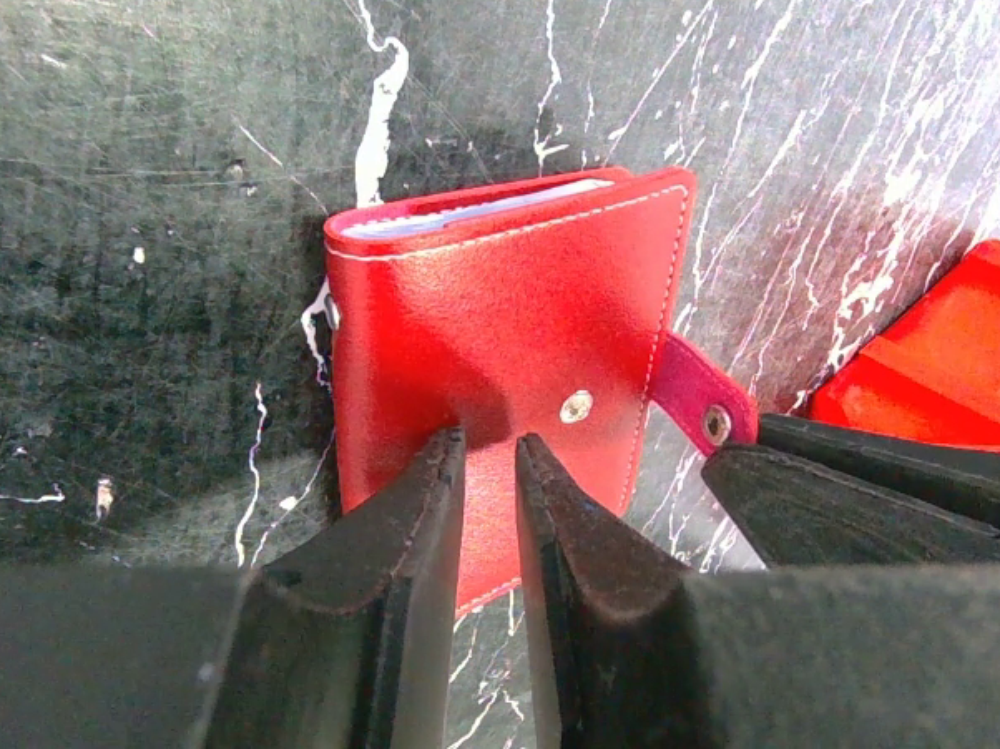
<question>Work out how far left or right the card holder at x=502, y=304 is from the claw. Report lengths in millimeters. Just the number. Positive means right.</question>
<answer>+3</answer>
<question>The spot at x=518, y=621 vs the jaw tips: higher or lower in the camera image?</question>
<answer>lower</answer>
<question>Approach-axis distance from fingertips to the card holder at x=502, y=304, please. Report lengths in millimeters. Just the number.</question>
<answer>10</answer>
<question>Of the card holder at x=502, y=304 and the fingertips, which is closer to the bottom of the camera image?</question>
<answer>the fingertips</answer>
